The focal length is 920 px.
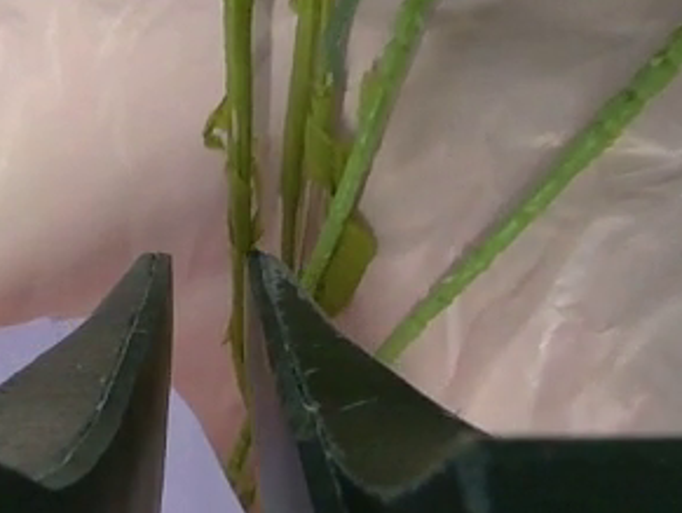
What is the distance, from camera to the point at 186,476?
0.298 metres

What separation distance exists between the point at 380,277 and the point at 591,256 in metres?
0.055

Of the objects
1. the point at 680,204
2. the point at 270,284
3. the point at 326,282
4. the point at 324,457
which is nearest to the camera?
the point at 324,457

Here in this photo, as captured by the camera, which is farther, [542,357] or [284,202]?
[284,202]

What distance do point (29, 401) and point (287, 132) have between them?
0.527ft

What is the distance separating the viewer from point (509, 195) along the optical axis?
0.211 metres

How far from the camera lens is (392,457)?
0.234 ft

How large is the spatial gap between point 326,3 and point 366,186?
47 millimetres

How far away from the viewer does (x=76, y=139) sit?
0.302 meters

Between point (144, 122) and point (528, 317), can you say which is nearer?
point (528, 317)

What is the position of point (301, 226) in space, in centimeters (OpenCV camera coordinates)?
(-1.1, -0.8, 24.6)

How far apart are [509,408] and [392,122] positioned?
0.072 metres

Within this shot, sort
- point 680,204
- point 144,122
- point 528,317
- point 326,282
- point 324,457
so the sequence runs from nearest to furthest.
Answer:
1. point 324,457
2. point 680,204
3. point 528,317
4. point 326,282
5. point 144,122

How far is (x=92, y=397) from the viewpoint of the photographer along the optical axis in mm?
85

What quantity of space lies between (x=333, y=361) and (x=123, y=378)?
2.2 centimetres

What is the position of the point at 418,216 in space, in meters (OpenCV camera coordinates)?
(0.018, -0.010, 0.227)

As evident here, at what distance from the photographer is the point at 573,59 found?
0.196 metres

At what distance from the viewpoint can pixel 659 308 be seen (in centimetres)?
19.6

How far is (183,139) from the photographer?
0.273 meters

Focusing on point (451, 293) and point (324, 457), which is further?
point (451, 293)

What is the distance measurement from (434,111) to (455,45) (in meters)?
0.016

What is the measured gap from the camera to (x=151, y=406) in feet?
0.316

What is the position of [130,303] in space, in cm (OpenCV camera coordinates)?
(-2.6, 0.6, 11.3)
